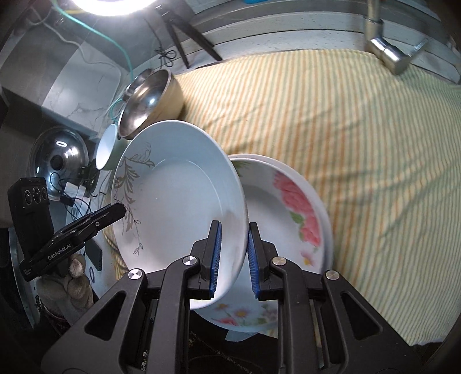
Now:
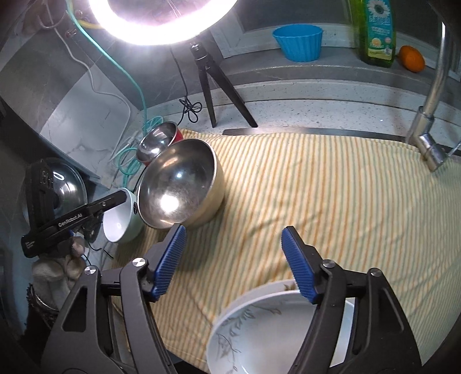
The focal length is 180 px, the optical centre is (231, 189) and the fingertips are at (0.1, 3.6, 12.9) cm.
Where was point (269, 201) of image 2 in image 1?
[219, 104]
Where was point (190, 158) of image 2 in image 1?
[156, 86]
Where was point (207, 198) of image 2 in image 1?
[160, 102]
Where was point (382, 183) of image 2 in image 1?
[329, 80]
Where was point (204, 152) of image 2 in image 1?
[164, 76]
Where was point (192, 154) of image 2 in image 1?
[157, 82]
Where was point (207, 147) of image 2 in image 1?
[166, 71]
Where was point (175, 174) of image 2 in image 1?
[149, 103]
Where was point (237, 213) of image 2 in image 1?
[193, 118]
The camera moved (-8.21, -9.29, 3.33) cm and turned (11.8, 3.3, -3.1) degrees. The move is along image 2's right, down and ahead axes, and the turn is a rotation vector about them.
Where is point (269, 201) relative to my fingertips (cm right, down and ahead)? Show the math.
Match in image 1: (219, 104)
Lens distortion: small
Corrected for the turn = (219, 104) rotated by (-11.8, -3.3, 3.1) degrees = (213, 145)
Parallax in x = 213 − 269 = -56 px
Pixels from centre = 213 − 231 = -18 px
Depth = (focal length × move right − pixels from centre × move ahead) / parallax = (180 × (-8.21) − (-18) × 3.33) / (-56) = (-1477.8 − (-59.94)) / (-56) = -1417.86 / (-56) = 25.3 cm
Right of the camera = (x − centre x) × depth / focal length = (269 − 231) × 25.3 / 180 = 5.3 cm
Down from the camera = (y − centre y) × depth / focal length = (201 − 189) × 25.3 / 180 = 1.7 cm
From the fingertips = (right, down, depth) − fingertips = (5.3, 1.7, 25.3) − (0.1, 3.6, 12.9) = (5.2, -1.9, 12.4) cm
Between the fingers? no
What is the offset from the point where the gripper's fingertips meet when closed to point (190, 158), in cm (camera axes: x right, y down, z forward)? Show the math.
Match in image 1: (156, 86)
Lens distortion: too large to triangulate
Depth ≈ 26.6 cm
Right of the camera ≈ -6.3 cm
Down from the camera ≈ -4.6 cm
From the fingertips = (right, down, depth) − fingertips = (-6.3, -4.6, 26.6) − (0.1, 3.6, 12.9) = (-6.4, -8.2, 13.7) cm
Between the fingers? no
